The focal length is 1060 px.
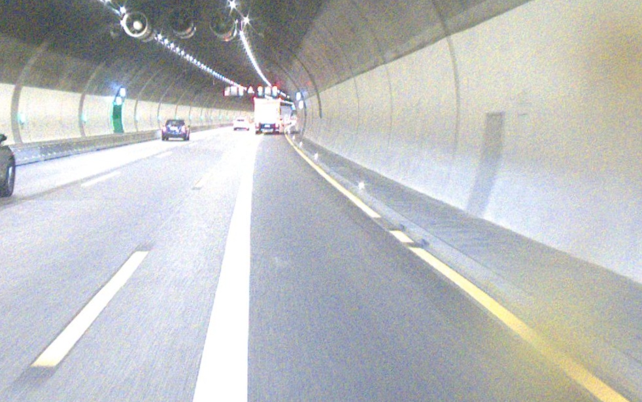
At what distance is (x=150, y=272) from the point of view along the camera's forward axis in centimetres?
1093

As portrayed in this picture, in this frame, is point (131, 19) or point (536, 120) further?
point (131, 19)

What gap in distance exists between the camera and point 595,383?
6.50 meters

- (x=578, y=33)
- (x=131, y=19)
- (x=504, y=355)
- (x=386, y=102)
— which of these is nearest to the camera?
(x=504, y=355)

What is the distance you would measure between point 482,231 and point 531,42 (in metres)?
2.58

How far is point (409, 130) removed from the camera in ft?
86.3

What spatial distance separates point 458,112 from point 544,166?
6.35m

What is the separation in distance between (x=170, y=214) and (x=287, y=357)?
10778mm

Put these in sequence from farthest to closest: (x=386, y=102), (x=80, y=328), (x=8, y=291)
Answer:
(x=386, y=102) → (x=8, y=291) → (x=80, y=328)

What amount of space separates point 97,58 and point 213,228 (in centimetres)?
5863

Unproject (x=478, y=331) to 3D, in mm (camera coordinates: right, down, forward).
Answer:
(1185, 930, 8102)

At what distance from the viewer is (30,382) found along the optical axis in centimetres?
630

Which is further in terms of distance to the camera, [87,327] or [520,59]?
[520,59]

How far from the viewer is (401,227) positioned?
16.0m

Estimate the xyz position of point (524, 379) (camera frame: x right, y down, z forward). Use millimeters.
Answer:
(1253, 1042, 6647)

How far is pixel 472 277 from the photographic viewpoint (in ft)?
35.8

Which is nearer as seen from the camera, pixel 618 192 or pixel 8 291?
pixel 8 291

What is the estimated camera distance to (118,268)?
434 inches

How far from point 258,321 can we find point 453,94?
12944 millimetres

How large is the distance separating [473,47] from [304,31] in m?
30.3

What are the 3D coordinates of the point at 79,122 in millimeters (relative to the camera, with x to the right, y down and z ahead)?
(-17250, -5327, 74587)

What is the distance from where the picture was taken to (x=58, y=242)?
43.8 ft

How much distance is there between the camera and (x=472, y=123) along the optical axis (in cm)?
1884
